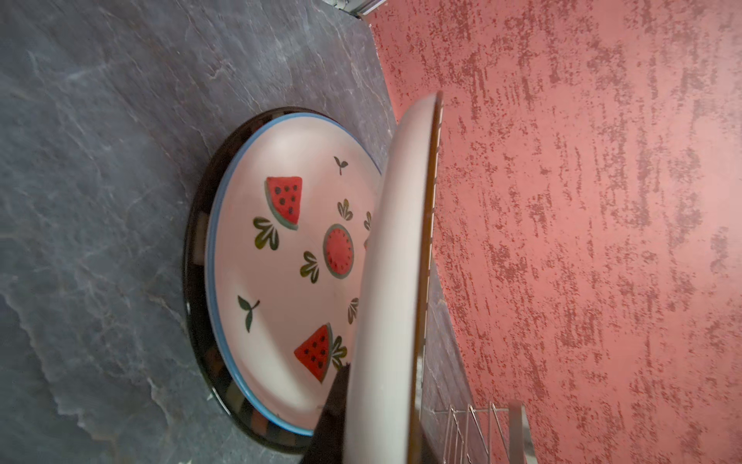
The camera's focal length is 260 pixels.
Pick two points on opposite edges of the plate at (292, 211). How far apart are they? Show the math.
True size ≈ 16.8 cm
Edge pixels: (261, 413), (307, 113)
Apparent size = sqrt((307 - 261)^2 + (413 - 113)^2) = 304 px
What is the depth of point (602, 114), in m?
0.322
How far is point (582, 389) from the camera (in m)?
0.459
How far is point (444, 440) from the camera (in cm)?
38.7
